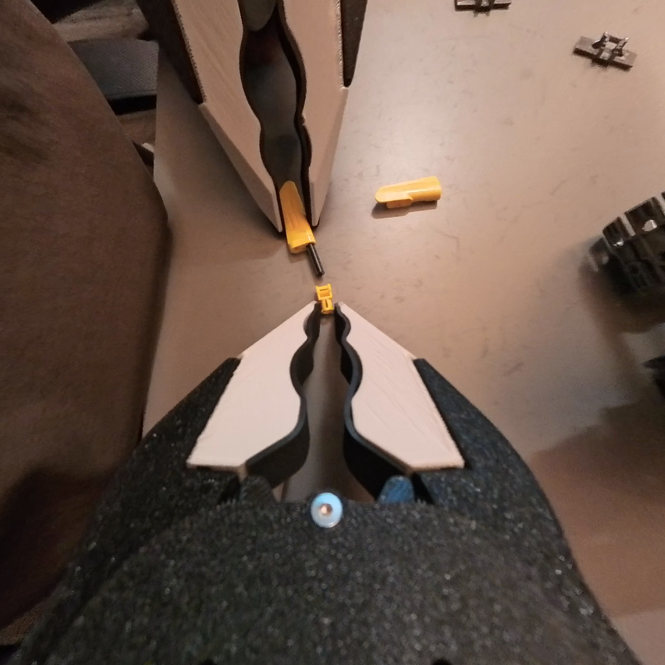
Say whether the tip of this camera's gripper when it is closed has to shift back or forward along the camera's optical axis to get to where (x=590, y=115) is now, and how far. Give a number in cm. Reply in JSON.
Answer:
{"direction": "forward", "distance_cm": 2.6}

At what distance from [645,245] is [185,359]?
0.767 ft

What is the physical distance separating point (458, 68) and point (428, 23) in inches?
1.78

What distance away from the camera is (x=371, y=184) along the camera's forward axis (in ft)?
0.566

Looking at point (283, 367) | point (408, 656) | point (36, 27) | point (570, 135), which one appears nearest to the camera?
point (408, 656)

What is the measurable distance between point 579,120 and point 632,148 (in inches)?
1.41

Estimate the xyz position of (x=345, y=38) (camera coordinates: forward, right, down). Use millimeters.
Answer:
(122, 6, -128)

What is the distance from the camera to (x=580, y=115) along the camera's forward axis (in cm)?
17.9

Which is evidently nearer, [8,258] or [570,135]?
[8,258]

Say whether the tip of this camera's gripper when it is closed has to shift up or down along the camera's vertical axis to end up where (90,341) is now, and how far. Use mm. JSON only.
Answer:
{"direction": "down", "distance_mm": 18}

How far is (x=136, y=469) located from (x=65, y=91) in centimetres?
19.0

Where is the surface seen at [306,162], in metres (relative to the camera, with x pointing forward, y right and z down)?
(0.146, -0.014, -0.089)

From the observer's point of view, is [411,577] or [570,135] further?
[570,135]

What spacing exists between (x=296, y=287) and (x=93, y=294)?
0.317 ft

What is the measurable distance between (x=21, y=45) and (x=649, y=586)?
369 millimetres

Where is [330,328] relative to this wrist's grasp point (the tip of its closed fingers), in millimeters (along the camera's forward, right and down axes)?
(1, -1, 12)

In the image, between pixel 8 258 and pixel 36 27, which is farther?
pixel 36 27

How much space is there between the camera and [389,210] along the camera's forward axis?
0.169 metres

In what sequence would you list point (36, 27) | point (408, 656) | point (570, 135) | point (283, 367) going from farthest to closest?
point (570, 135) → point (36, 27) → point (283, 367) → point (408, 656)

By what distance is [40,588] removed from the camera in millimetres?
112

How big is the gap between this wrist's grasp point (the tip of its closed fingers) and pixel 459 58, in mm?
199

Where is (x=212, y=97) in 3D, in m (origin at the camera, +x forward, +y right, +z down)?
(0.121, -0.052, -0.102)

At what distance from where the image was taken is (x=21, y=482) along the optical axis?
10.2 cm

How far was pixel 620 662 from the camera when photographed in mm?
39

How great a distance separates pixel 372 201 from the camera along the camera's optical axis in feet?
0.558

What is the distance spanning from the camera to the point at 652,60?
0.186m

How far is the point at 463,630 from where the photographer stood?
0.128ft
